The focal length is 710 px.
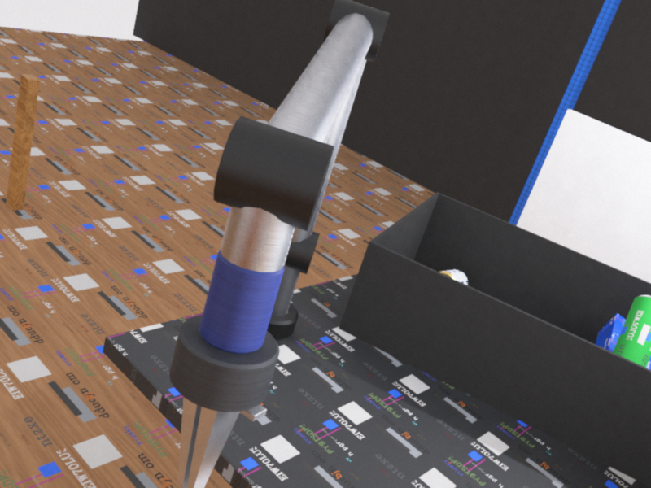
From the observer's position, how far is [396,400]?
1.072 m

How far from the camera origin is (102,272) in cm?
247.2

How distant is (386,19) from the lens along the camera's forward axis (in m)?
0.928

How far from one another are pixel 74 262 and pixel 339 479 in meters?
1.839

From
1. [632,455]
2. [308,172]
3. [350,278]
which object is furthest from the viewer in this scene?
[350,278]

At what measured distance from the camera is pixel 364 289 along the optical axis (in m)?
1.173

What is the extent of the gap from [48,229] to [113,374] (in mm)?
863

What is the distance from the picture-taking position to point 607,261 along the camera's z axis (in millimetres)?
1797

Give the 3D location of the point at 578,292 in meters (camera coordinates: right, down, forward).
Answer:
(0.507, 0.097, 1.421)

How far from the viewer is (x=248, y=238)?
0.528m

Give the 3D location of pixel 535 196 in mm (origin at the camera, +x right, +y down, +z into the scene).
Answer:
(562, -128, 1903)

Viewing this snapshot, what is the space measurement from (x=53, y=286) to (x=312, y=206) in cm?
200.6

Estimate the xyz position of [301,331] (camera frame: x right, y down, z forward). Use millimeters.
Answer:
(-40, 144, 1170)

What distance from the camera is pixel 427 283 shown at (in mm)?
1122

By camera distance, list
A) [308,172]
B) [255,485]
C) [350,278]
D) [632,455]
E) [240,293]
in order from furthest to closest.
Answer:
[350,278] → [632,455] → [255,485] → [240,293] → [308,172]

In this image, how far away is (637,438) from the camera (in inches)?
41.30

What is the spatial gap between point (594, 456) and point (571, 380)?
128 millimetres

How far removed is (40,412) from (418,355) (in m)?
1.101

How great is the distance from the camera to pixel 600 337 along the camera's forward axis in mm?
1301

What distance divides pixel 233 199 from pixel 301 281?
7.631ft

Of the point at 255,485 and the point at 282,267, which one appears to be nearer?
the point at 282,267

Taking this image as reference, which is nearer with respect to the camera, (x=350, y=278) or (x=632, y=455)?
(x=632, y=455)
